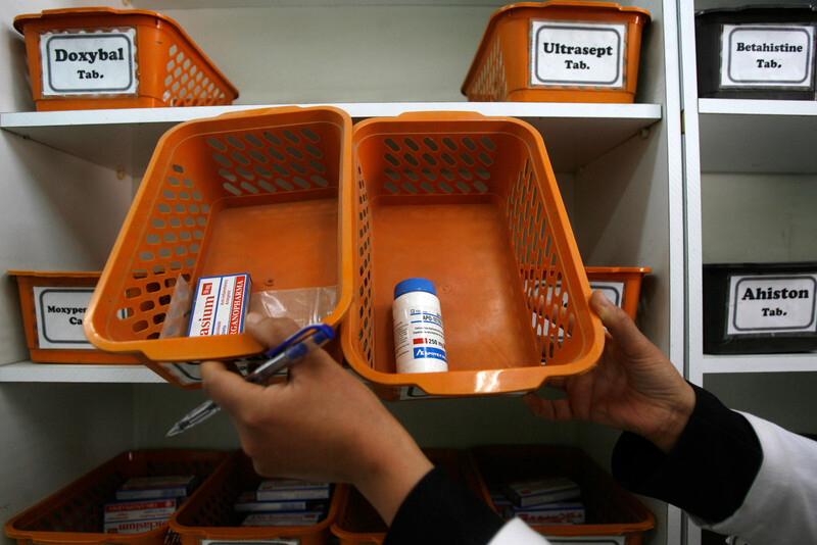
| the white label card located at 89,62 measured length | 99 mm |
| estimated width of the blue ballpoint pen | 8 mm |
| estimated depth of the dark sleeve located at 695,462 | 432 mm |
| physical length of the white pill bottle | 80 mm |
